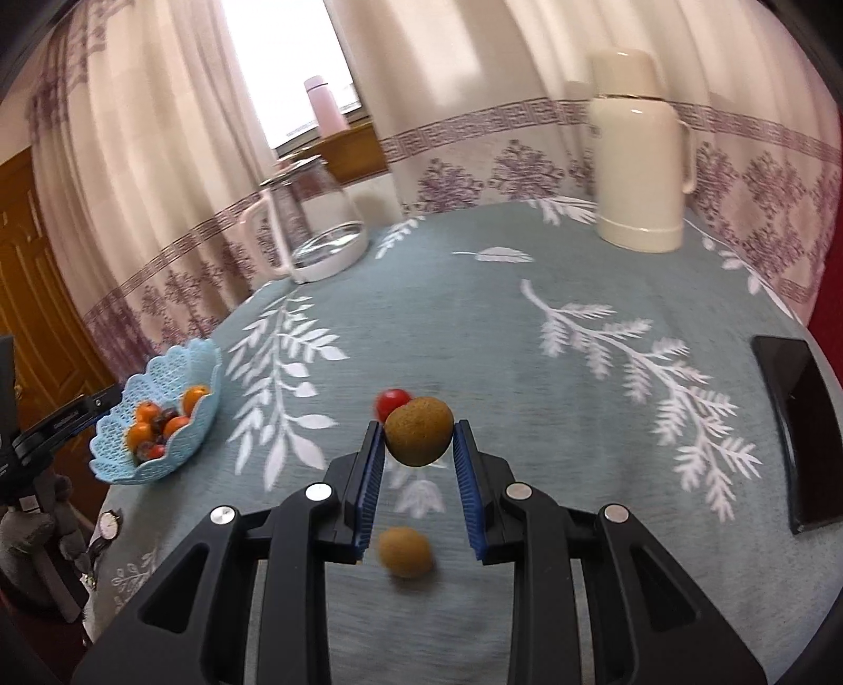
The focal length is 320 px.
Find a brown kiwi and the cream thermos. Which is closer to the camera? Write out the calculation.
Brown kiwi: at (419, 435), depth ~ 11.3 cm
Cream thermos: at (640, 179), depth ~ 25.7 cm
Compare the depths: 11.3 < 25.7
Closer: brown kiwi
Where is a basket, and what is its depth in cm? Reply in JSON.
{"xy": [158, 422], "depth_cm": 26.6}
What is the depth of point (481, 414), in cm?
21.2
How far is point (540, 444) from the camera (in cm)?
17.9
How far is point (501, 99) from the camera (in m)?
0.43
